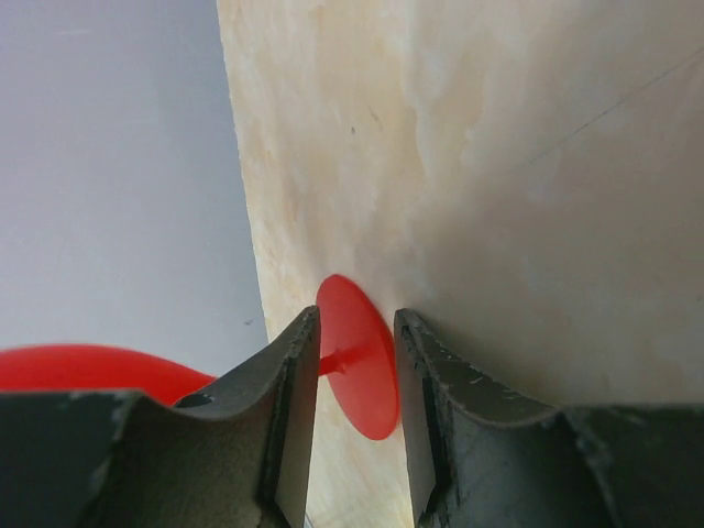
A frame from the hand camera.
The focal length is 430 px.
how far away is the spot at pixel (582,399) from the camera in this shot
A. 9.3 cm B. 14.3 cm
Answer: A.
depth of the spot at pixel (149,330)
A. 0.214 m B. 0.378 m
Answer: B.
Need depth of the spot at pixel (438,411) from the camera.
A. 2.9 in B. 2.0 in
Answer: A.
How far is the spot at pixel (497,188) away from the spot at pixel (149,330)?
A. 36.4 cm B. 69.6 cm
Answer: A.
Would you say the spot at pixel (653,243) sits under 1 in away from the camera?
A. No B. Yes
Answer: A.
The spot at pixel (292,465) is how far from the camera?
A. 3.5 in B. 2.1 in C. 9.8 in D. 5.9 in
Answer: A.
